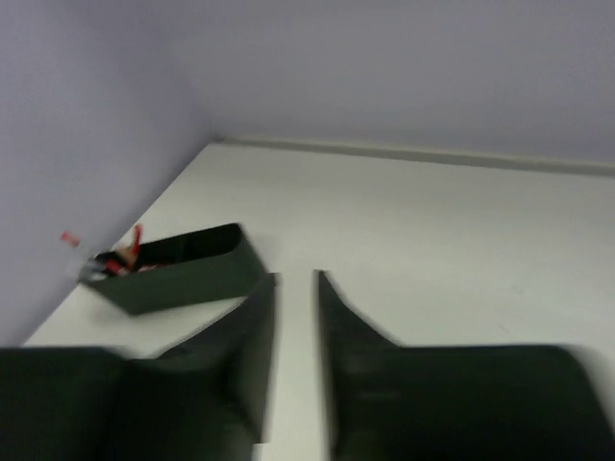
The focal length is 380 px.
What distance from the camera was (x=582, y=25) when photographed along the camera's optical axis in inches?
15.85

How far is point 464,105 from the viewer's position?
1.758ft

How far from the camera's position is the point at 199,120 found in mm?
831

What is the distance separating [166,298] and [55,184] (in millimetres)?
292

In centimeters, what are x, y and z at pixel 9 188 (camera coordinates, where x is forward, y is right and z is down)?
(55.9, -44.8, -6.6)

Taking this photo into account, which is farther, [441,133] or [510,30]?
[441,133]

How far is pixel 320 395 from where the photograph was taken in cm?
39.9

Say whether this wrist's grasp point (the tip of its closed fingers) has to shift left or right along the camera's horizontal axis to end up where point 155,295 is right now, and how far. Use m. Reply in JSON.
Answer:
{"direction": "left", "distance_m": 0.201}

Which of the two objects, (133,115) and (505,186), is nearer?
(505,186)

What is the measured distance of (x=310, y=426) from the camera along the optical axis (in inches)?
14.98

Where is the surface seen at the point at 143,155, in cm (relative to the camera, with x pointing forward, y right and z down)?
(73.3, -32.2, -15.1)

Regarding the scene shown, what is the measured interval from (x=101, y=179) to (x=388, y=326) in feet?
1.837

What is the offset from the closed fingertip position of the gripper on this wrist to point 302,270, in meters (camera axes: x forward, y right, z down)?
(0.367, -0.005, 0.031)

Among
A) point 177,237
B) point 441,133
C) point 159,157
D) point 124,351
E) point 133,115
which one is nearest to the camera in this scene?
point 177,237

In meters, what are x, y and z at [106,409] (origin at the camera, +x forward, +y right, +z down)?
(0.033, -0.018, 0.015)

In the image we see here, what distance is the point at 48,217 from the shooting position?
61.0 centimetres

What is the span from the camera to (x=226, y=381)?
2.43 inches

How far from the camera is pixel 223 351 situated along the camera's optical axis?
0.076 m

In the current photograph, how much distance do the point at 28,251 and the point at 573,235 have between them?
0.767 meters

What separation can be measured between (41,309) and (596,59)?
0.859m

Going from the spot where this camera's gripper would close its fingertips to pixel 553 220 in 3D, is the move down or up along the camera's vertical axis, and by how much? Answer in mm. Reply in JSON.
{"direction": "up", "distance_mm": 34}

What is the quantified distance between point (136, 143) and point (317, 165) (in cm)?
35.1

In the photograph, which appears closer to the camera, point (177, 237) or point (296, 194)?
point (177, 237)

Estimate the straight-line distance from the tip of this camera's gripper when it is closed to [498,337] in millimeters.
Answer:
317

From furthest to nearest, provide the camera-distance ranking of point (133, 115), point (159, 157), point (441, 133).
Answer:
point (159, 157)
point (133, 115)
point (441, 133)

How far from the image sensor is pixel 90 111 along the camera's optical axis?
0.638m

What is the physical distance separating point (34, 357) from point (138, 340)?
55.1 centimetres
